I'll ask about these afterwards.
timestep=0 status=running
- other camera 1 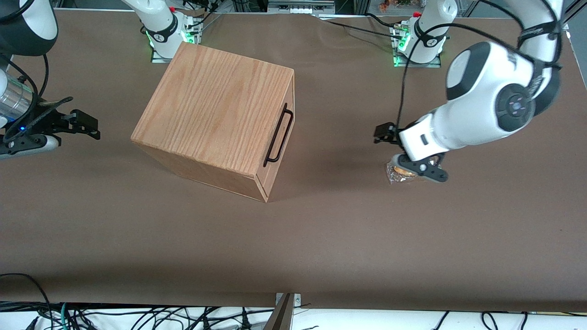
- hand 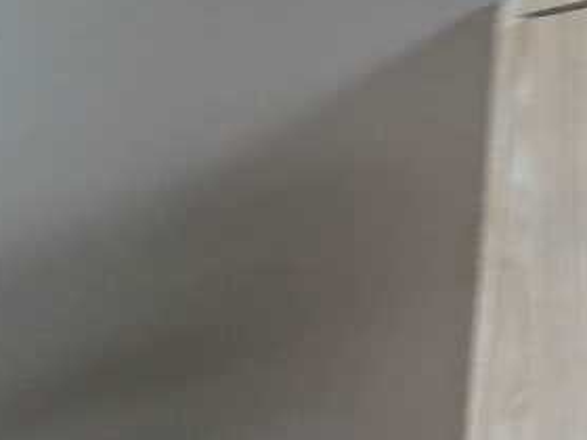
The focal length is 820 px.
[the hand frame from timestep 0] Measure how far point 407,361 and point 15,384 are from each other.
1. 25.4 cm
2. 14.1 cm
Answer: 1
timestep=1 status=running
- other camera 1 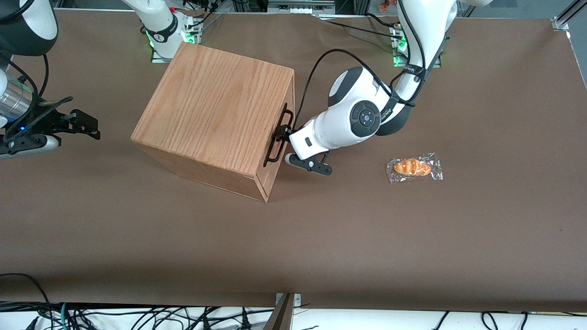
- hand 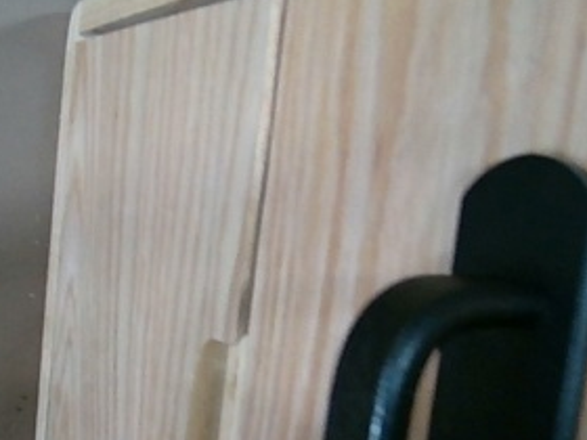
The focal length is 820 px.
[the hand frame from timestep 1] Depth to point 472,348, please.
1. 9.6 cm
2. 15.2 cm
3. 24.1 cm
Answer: 2
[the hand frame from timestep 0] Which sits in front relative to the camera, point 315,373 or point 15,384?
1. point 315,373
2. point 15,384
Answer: 2
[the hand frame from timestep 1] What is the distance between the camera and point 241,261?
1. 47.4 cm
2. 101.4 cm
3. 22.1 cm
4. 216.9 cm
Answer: 3
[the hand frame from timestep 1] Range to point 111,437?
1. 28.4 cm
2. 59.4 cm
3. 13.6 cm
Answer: 1
